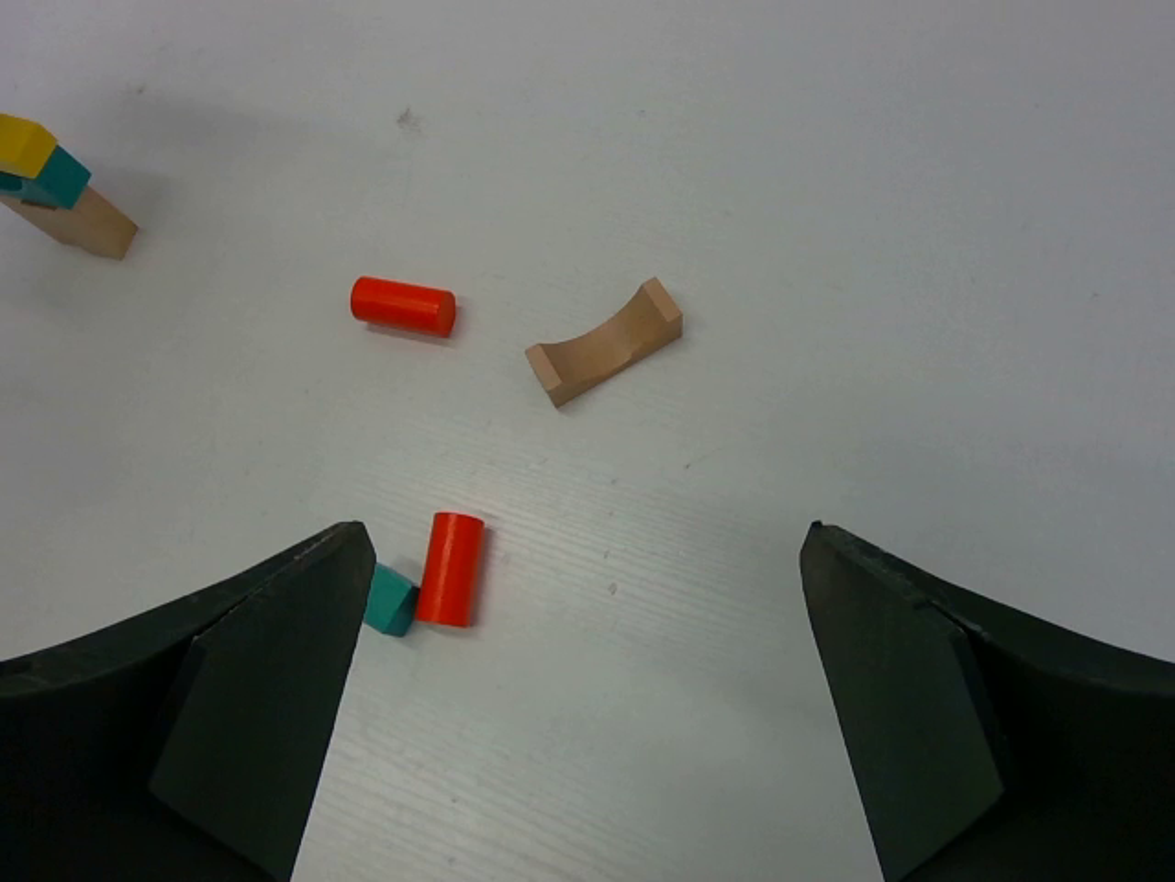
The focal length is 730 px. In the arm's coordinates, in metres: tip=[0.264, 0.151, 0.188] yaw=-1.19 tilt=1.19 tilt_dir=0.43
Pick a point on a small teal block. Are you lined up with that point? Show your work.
Small teal block: at (393, 596)
Spot straight below the gripper: (636, 618)
Offset right in the image ≈ -0.105 m
Offset up in the image ≈ 0.009 m
Image right, in the arm's axes = (cos(yaw), sin(yaw)) = (cos(-1.19), sin(-1.19)) = (0.372, -0.928)
Image up, in the arm's axes = (-sin(yaw), cos(yaw)) = (0.928, 0.372)
Move = offset right × image right + offset up × image up = -0.105 × (0.372, -0.928) + 0.009 × (0.928, 0.372) = (-0.031, 0.101) m
New position = tip + move = (0.264, 0.151) + (-0.031, 0.101) = (0.233, 0.252) m
Distance to move = √((-0.031)² + 0.101²) = 0.106 m
Lined up (within 0.02 m)? 0.106 ≥ 0.02, so no
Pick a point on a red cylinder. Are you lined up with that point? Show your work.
Red cylinder: at (454, 542)
Spot straight below the gripper: (636, 618)
Offset right in the image ≈ -0.080 m
Offset up in the image ≈ 0.032 m
Image right, in the arm's axes = (cos(yaw), sin(yaw)) = (cos(-1.19), sin(-1.19)) = (0.372, -0.928)
Image up, in the arm's axes = (-sin(yaw), cos(yaw)) = (0.928, 0.372)
Move = offset right × image right + offset up × image up = -0.080 × (0.372, -0.928) + 0.032 × (0.928, 0.372) = (0.000, 0.086) m
New position = tip + move = (0.264, 0.151) + (0.000, 0.086) = (0.264, 0.237) m
Distance to move = √(0.000² + 0.086²) = 0.086 m
Lined up (within 0.02 m)? 0.086 ≥ 0.02, so no
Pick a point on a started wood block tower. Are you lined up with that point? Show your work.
Started wood block tower: at (46, 188)
Spot straight below the gripper: (636, 618)
Offset right in the image ≈ -0.292 m
Offset up in the image ≈ 0.210 m
Image right, in the arm's axes = (cos(yaw), sin(yaw)) = (cos(-1.19), sin(-1.19)) = (0.372, -0.928)
Image up, in the arm's axes = (-sin(yaw), cos(yaw)) = (0.928, 0.372)
Move = offset right × image right + offset up × image up = -0.292 × (0.372, -0.928) + 0.210 × (0.928, 0.372) = (0.086, 0.349) m
New position = tip + move = (0.264, 0.151) + (0.086, 0.349) = (0.350, 0.500) m
Distance to move = √(0.086² + 0.349²) = 0.359 m
Lined up (within 0.02 m)? 0.359 ≥ 0.02, so no
